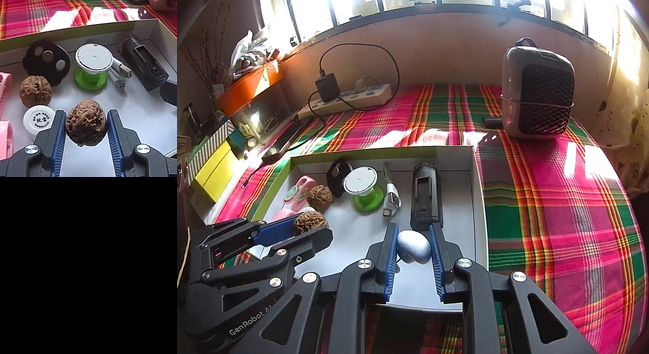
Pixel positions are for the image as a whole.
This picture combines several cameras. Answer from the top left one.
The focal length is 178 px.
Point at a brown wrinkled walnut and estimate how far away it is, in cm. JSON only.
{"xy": [86, 128], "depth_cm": 10.1}
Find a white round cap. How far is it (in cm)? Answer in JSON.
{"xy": [39, 119], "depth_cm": 12.7}
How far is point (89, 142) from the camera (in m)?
0.105
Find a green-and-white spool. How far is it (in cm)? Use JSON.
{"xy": [92, 65], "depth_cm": 15.0}
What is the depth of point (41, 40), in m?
0.170
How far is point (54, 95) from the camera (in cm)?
16.3
